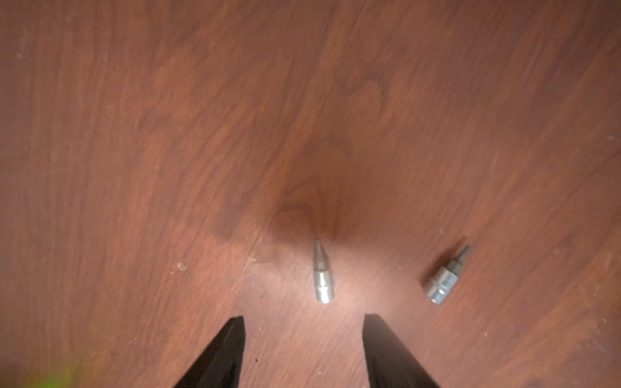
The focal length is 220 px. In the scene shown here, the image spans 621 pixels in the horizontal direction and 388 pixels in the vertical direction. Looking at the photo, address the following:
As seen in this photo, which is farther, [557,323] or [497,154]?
[557,323]

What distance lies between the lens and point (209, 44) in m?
0.108

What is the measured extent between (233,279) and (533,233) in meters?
0.178

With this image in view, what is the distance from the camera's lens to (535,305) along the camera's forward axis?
0.133 meters

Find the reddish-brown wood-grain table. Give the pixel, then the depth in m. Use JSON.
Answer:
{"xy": [168, 134], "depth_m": 0.118}

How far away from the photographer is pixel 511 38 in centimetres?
10.4

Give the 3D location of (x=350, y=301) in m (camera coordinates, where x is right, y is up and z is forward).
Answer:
(0.028, -0.059, 0.137)

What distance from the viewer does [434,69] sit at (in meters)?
0.108

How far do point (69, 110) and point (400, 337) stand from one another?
23.0cm

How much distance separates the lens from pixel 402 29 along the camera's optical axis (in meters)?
0.104

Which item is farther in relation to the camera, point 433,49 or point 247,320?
point 247,320

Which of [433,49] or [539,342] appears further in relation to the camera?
[539,342]

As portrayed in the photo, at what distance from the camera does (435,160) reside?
0.383ft

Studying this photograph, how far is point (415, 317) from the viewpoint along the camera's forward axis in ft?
0.452

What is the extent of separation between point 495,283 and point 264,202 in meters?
0.146

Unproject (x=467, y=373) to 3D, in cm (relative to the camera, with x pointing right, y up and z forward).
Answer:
(10.9, -10.9, 14.5)

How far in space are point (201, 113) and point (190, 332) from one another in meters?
0.132

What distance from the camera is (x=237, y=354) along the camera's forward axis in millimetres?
85
